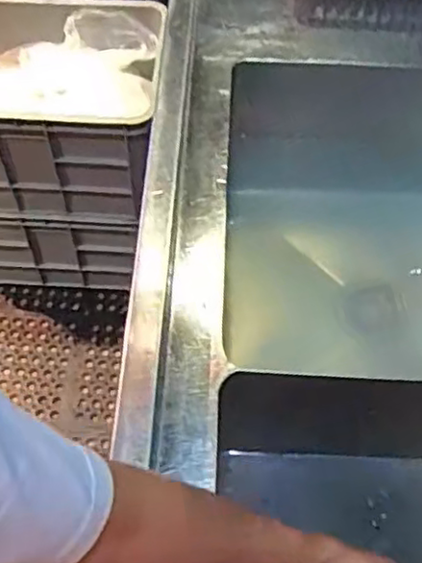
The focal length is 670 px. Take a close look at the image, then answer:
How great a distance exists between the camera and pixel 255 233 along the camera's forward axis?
1160mm

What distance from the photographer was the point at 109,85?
64.80 inches

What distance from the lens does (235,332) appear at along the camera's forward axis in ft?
3.98

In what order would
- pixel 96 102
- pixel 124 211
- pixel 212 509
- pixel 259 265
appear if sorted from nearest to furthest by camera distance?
1. pixel 212 509
2. pixel 259 265
3. pixel 124 211
4. pixel 96 102

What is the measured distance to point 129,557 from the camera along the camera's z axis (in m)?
0.45

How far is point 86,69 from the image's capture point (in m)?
1.62

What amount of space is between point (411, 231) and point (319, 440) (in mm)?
455

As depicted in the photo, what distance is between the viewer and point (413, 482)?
954 millimetres

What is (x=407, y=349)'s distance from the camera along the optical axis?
45.90 inches

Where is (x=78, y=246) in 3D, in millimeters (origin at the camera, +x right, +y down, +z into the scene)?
(-327, -86, 1642)

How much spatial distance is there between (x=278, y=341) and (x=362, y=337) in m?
0.15

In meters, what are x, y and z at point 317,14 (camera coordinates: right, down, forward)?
(0.179, -0.449, 1.131)

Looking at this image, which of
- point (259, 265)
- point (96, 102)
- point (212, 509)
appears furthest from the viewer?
point (96, 102)

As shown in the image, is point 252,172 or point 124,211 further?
point 124,211

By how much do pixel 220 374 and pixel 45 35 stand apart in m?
1.19

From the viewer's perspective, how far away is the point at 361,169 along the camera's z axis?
1.19 meters

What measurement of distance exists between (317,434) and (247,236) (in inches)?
14.67

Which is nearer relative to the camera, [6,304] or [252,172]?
[252,172]

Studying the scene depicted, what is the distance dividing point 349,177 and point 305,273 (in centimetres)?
19.2

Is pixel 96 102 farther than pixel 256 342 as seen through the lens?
Yes

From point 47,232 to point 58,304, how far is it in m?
0.28

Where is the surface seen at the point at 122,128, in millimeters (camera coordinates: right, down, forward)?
(-172, -298, 1295)

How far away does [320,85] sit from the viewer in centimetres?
109.8
